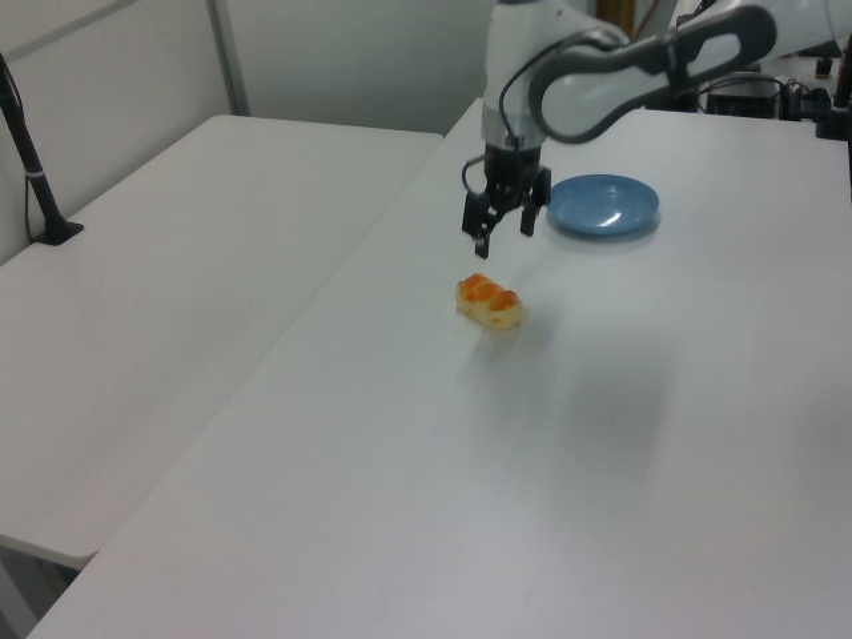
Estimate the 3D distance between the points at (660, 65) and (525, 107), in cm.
19.6
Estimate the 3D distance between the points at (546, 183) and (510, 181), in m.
0.10
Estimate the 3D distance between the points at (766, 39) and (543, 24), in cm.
24.9
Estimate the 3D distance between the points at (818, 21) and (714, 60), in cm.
10.6
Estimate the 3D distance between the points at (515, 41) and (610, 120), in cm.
15.6
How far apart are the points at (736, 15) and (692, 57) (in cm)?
5.6
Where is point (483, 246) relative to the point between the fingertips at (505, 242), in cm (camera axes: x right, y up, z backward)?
-3.4, -0.9, 4.1
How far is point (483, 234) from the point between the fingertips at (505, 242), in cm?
6.9
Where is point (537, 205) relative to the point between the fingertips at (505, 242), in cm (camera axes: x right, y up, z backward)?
4.4, 5.2, 1.4
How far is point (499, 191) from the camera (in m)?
1.09
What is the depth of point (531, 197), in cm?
113.4
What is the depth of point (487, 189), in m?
1.10
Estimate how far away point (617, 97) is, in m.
0.88
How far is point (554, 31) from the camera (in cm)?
95.5
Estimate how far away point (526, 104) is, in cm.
100.1
